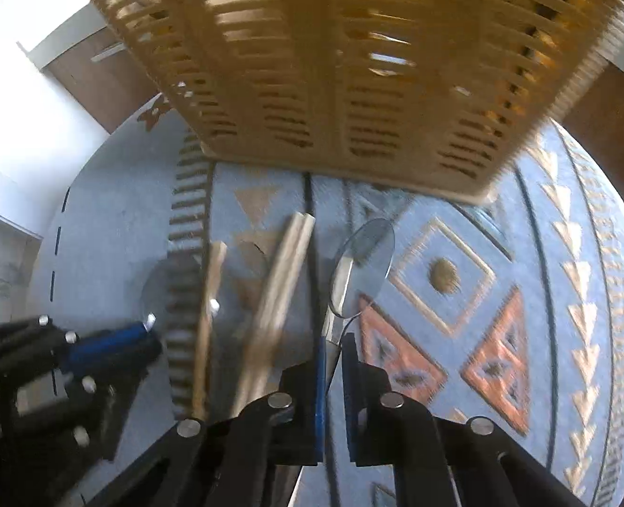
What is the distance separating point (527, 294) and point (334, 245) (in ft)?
0.350

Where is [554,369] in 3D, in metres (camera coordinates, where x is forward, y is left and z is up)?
(0.106, -0.129, -0.060)

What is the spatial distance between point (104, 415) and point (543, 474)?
6.20 inches

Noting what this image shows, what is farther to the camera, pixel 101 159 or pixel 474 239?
pixel 101 159

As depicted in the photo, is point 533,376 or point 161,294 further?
point 161,294

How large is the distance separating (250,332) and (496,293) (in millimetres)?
121

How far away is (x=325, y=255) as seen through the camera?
142mm

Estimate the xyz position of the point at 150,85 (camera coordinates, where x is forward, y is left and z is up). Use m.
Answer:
(0.311, 0.229, 0.238)

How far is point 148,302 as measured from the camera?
0.148 metres

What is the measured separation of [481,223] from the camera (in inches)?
5.36

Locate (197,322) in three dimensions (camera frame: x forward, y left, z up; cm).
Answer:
(14.1, 6.0, -3.5)

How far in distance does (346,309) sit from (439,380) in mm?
56

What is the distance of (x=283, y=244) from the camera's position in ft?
0.458

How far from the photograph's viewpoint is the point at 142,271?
6.04 inches

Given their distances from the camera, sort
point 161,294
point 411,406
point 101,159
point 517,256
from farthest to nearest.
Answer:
point 101,159 → point 161,294 → point 517,256 → point 411,406

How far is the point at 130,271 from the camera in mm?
155

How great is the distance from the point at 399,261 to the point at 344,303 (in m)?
0.033

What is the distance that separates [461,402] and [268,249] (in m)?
0.121

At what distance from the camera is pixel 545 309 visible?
11.7 cm

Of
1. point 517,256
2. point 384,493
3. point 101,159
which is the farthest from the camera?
point 101,159

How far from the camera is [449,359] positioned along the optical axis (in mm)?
118

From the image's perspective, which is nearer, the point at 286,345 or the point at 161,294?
the point at 286,345

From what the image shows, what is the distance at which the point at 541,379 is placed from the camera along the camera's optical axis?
10.6 cm
